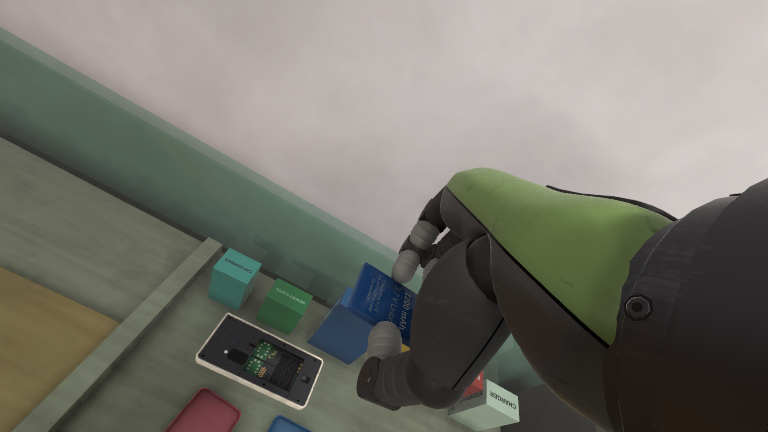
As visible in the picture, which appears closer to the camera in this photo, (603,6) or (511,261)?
(511,261)

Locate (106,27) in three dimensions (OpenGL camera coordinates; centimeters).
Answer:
(-40.2, 27.3, -44.1)

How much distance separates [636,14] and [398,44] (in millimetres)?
237

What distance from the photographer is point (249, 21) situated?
0.387m

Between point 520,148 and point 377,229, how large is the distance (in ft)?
0.895

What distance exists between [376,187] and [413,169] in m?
0.073

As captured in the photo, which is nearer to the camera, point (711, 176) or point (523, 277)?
point (523, 277)

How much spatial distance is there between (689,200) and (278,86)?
567 millimetres

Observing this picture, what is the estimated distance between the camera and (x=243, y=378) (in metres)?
0.301

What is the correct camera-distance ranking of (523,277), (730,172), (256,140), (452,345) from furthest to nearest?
(256,140) > (730,172) > (452,345) > (523,277)

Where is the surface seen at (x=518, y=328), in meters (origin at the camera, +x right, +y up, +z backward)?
(0.031, -0.026, -0.070)

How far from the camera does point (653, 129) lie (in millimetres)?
351

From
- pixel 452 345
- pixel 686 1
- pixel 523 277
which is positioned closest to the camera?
pixel 523 277

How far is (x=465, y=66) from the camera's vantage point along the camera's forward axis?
0.358 meters

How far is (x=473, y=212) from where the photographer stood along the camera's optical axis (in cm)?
10.1

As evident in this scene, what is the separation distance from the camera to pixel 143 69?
1.541 ft

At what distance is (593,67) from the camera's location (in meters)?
0.329

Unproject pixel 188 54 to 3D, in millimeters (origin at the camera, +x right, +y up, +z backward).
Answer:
(-280, 231, -436)

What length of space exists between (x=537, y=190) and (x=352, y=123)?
383 mm

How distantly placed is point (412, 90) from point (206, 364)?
38.1cm

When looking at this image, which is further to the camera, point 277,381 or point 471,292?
point 277,381

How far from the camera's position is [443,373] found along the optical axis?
0.309 ft

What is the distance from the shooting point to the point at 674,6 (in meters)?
0.285
